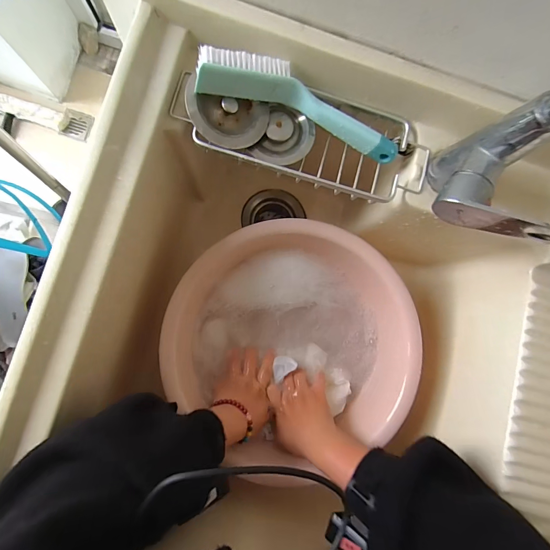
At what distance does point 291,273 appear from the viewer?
1.659 ft

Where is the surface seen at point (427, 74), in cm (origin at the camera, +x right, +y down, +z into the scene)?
(15.1, -19.8, 33.9)

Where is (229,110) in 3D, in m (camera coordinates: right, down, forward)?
(-0.048, -0.173, 0.359)

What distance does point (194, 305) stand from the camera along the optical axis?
47.3 centimetres

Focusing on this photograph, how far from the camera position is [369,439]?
0.459 m

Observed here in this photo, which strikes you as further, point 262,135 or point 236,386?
point 236,386

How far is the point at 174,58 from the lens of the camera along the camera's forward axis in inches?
13.64

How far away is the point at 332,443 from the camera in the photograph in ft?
1.386

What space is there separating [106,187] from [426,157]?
0.343m

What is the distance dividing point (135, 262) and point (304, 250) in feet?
0.782

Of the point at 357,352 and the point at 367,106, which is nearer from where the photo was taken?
the point at 367,106

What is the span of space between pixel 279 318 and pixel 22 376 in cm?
32.5

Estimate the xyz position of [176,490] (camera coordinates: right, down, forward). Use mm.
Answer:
(-102, 221, 351)

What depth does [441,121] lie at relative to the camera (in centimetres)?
37.7

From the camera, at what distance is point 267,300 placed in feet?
1.697

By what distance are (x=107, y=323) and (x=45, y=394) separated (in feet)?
0.280

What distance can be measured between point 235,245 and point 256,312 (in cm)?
12.4

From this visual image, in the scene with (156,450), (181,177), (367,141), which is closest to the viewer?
(156,450)

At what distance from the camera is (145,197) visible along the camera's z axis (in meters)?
0.366

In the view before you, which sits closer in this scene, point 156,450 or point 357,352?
point 156,450

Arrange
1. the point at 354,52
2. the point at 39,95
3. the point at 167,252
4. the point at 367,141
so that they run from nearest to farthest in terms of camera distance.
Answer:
1. the point at 354,52
2. the point at 367,141
3. the point at 167,252
4. the point at 39,95

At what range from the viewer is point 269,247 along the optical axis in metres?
0.472

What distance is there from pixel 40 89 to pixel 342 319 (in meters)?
1.367
